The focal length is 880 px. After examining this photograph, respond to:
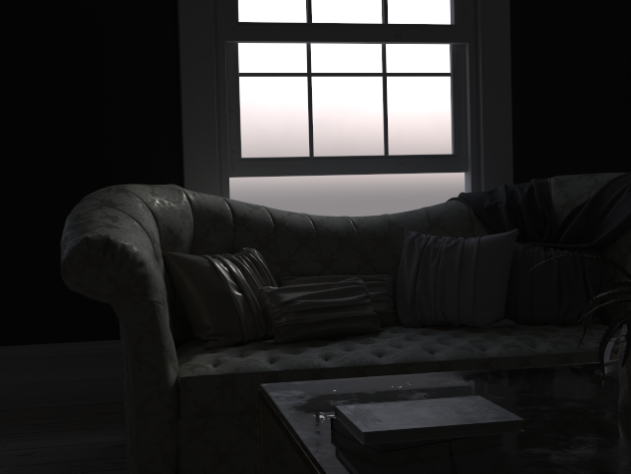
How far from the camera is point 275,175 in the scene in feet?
15.8

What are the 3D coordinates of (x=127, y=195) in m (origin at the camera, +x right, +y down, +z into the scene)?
(-0.79, -0.18, 3.70)

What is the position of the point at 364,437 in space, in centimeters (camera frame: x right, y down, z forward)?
(9, 35, 157)

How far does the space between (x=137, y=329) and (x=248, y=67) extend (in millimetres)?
2111

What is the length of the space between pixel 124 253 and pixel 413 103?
7.84 feet

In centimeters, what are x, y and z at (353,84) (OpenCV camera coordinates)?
(21, -85, 491)

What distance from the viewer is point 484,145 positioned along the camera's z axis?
496 cm

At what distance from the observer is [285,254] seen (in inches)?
164

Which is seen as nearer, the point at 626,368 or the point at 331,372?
the point at 626,368

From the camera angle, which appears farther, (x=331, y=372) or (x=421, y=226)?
(x=421, y=226)

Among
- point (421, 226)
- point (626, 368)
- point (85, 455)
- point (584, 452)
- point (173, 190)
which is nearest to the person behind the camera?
point (584, 452)

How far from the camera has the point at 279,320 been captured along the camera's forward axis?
3.65m

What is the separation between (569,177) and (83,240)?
2491 mm

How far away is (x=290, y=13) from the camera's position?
477cm

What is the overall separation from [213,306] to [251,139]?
4.66 feet

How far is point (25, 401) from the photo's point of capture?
4587 mm

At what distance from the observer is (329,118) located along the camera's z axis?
4.89 metres

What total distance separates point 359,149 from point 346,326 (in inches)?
57.7

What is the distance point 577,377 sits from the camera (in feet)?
7.39

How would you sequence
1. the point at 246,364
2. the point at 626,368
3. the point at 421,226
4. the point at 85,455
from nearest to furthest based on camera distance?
the point at 626,368, the point at 246,364, the point at 85,455, the point at 421,226

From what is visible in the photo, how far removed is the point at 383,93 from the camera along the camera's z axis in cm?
494

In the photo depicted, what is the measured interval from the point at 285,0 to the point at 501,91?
1.31m

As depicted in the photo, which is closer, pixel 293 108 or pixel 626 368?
pixel 626 368
